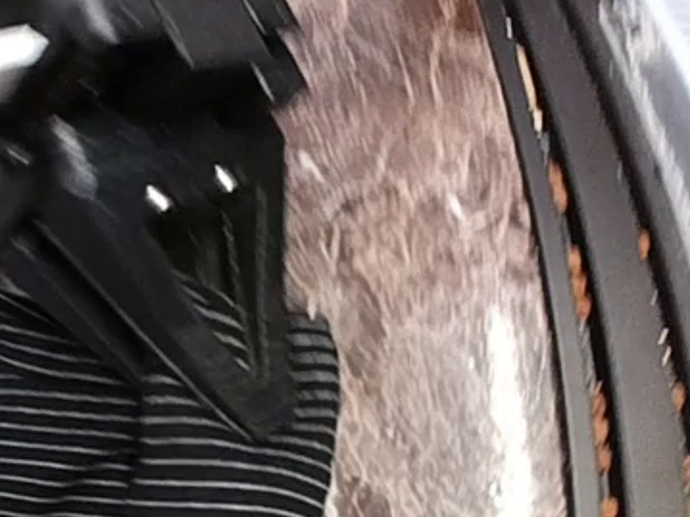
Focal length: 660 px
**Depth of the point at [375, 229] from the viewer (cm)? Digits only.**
22.3

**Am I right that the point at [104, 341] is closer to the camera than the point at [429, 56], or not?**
yes

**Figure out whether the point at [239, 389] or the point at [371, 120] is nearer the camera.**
point at [239, 389]

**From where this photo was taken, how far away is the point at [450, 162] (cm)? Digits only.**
23.9

